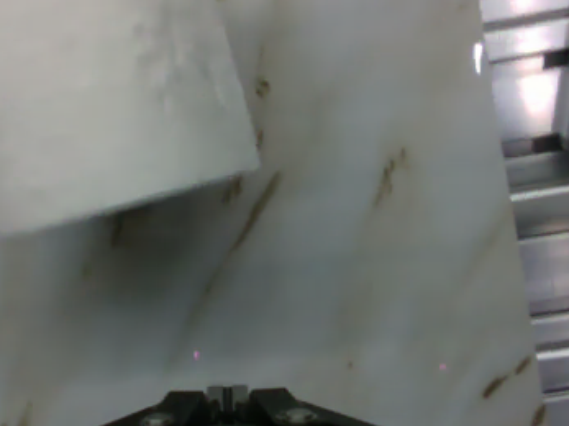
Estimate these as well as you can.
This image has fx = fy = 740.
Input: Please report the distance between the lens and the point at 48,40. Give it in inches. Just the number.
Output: 10.3
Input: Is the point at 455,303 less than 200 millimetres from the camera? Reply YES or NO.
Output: NO
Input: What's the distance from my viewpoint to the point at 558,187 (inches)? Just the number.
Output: 14.5
